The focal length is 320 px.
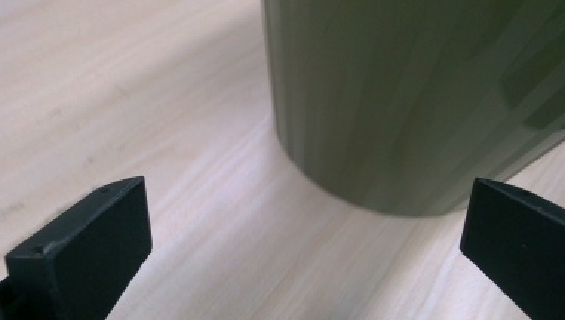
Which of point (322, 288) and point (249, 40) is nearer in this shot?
point (322, 288)

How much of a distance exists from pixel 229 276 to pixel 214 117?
113 millimetres

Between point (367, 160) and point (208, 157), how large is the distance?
0.341ft

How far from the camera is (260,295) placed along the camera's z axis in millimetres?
159

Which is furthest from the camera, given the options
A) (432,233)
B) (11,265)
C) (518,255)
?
(432,233)

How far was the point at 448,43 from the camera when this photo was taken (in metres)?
0.09

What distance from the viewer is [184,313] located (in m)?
0.15

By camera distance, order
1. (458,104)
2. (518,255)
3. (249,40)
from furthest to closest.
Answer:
(249,40)
(458,104)
(518,255)

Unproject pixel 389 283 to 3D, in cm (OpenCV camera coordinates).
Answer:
(5.5, 6.4, 16.5)

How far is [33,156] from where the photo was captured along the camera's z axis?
0.20m

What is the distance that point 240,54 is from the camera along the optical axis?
0.899ft

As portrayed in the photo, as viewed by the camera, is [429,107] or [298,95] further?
[298,95]

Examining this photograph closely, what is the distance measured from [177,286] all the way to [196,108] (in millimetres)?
126

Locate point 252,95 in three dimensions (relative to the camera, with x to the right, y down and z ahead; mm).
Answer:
(-23, -49, 244)

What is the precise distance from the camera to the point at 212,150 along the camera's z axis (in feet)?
0.70

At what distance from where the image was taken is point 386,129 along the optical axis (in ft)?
0.43

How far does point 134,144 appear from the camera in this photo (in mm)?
212

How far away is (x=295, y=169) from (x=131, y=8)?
0.802 ft

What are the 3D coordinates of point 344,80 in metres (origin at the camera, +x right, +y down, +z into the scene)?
(0.024, -0.031, 0.125)

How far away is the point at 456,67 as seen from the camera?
99 mm

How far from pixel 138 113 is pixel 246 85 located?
8.3cm

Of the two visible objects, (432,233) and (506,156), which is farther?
(432,233)

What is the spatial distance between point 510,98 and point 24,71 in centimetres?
32.0
